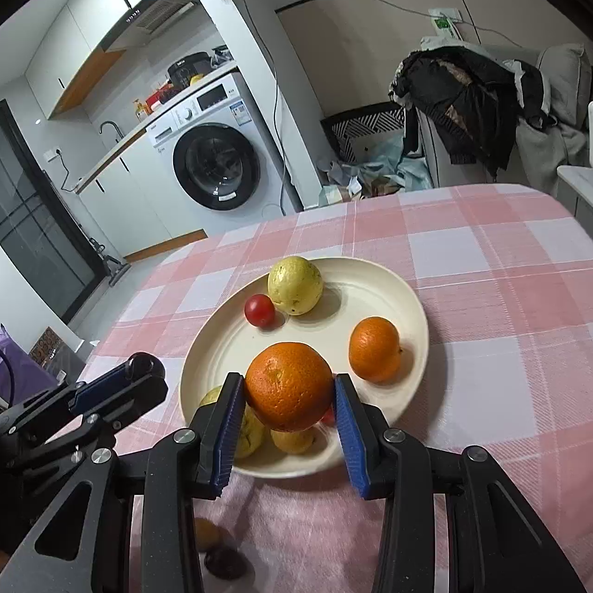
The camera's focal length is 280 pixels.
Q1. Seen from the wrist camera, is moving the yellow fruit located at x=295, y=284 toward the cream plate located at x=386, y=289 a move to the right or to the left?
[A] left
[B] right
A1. B

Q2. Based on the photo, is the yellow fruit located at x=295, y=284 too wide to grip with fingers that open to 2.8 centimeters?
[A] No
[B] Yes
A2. B

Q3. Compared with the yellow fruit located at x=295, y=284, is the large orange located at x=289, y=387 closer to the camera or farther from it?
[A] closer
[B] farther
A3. A

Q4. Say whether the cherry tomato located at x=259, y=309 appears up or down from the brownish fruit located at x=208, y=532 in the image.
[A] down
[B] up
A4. B

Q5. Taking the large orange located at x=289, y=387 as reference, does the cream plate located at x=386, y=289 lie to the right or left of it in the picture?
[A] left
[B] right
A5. B

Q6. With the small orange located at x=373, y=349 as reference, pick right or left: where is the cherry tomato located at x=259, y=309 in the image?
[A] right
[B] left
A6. B

